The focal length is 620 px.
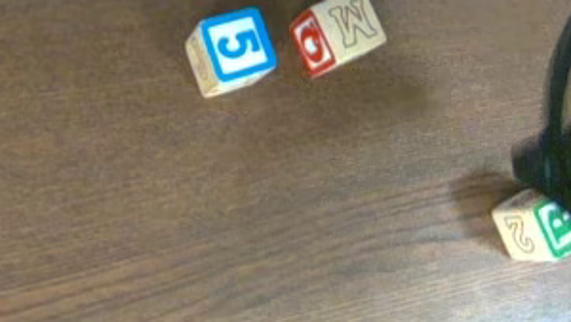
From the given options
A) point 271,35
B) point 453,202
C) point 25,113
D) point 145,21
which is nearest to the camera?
point 25,113

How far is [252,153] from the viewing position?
31.0cm

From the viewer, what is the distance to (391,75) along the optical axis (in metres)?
0.345

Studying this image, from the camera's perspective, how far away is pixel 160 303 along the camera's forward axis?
28.4 centimetres

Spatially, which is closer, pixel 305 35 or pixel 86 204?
pixel 86 204

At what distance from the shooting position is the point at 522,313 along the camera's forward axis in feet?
1.171

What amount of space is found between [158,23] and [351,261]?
0.154 meters

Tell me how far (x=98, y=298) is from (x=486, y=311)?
0.207 meters

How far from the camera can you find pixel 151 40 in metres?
0.297

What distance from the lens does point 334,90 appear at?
33.1 cm

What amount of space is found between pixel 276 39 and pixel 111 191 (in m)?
0.116

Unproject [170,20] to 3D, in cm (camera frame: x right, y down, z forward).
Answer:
(-5.8, -7.0, 30.2)

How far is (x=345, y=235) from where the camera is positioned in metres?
0.323

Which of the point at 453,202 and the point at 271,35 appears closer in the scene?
the point at 271,35

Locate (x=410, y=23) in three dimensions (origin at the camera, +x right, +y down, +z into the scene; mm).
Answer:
(68, -76, 354)

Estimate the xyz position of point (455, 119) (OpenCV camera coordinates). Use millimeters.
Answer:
(93, -23, 357)

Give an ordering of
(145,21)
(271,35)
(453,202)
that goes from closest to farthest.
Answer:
(145,21)
(271,35)
(453,202)

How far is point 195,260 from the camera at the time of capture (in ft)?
0.958

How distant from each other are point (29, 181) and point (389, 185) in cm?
18.2

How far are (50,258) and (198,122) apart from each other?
0.310 feet

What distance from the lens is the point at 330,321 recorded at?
314mm

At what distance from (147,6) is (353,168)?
13.4cm

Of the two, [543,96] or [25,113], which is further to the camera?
[543,96]
